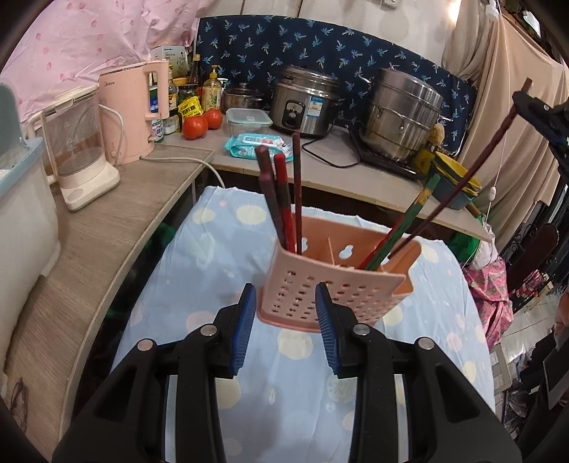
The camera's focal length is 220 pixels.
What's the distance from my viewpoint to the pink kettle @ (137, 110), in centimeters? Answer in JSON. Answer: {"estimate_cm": 36}
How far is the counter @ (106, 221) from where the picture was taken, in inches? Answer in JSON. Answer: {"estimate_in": 11}
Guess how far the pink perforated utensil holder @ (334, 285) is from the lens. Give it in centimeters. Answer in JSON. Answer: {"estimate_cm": 21}
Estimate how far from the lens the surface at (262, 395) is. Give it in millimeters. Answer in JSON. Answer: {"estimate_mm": 206}
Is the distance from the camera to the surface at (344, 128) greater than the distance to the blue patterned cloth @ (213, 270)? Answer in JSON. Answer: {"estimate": true}
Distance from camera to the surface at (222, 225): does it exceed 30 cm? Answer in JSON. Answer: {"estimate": true}
